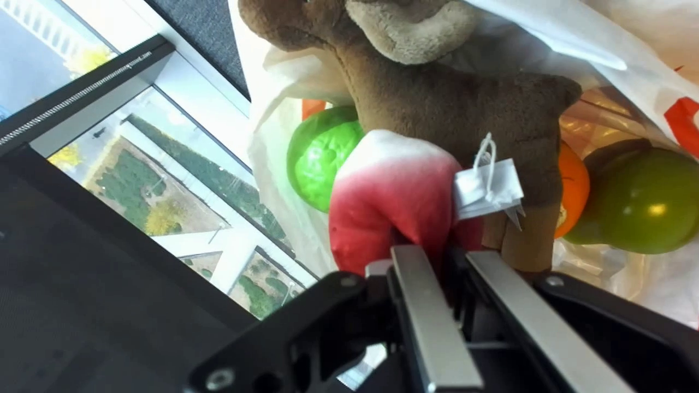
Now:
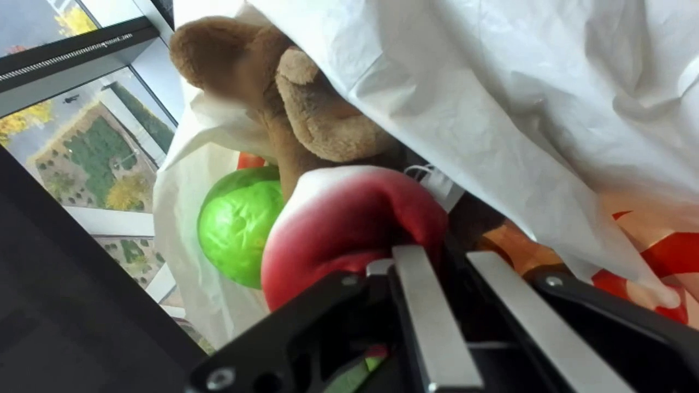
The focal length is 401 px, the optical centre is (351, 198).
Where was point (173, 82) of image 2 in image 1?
[197, 92]
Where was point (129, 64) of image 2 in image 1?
[152, 83]
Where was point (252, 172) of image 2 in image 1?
[332, 114]
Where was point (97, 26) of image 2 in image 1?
[116, 53]
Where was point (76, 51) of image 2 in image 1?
[108, 78]
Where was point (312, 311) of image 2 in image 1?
on the gripper
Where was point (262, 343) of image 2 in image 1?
on the gripper
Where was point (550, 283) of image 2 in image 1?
on the gripper
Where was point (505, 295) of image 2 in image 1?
on the gripper
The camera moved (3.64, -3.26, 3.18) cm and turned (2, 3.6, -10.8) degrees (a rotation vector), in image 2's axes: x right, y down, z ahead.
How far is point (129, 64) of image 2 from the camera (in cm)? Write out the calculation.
In image 1: (152, 83)
Lens distortion: small
Corrected for the turn = (152, 83) rotated by (-2, -3.6, 10.8) degrees = (147, 56)
Parallax in x = 147 - 129 = 18 px
Pixels from centre = 147 - 351 = -204 px
Depth = (focal length × move right - pixels from centre × move ahead) / parallax = (401 × 3.64 - (-204) × 3.18) / 18 = (1459.64 - (-648.72)) / 18 = 2108.36 / 18 = 117.1 cm
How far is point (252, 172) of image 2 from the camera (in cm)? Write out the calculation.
In image 1: (332, 114)
Lens distortion: small
Corrected for the turn = (332, 114) rotated by (-2, -3.6, 10.8) degrees = (322, 124)
Parallax in x = 322 - 252 = 70 px
Pixels from centre = 322 - 351 = -29 px
Depth = (focal length × move right - pixels from centre × move ahead) / parallax = (401 × 3.64 - (-29) × 3.18) / 70 = (1459.64 - (-92.22)) / 70 = 1551.86 / 70 = 22.2 cm
